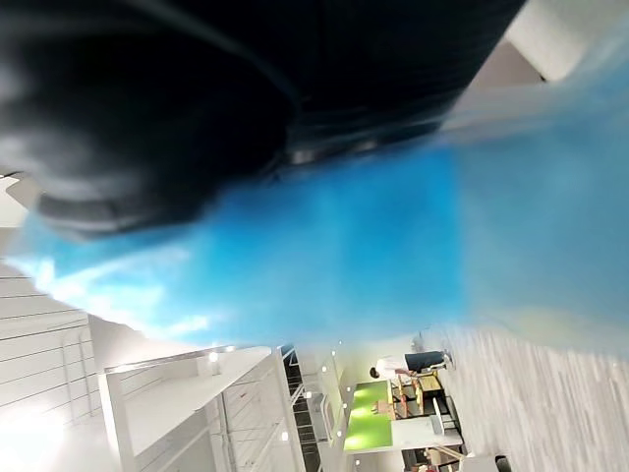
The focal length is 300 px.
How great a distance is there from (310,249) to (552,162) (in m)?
0.055

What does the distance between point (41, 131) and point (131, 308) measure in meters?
0.037

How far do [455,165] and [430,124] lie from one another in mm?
11

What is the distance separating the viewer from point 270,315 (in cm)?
6.4

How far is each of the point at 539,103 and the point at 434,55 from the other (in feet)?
0.200

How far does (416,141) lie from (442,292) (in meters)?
0.034

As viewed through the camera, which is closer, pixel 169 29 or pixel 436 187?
pixel 169 29

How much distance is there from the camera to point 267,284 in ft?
0.208

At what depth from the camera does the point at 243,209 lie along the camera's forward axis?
6.1 centimetres

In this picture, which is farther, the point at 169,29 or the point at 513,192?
the point at 513,192

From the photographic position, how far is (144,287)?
2.48 inches

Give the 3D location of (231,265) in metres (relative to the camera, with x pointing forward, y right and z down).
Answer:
(0.063, -0.016, 0.004)

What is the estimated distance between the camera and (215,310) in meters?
0.064

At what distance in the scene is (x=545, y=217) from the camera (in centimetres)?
6.1

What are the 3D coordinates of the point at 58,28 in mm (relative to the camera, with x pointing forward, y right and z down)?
(39, -33, -30)

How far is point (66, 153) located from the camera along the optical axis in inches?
1.97

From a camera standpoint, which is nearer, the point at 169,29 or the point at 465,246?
the point at 169,29

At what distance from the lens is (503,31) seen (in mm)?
56

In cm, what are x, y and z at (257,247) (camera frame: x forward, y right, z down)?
(6.2, -1.0, 0.0)

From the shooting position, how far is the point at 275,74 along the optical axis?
0.052m
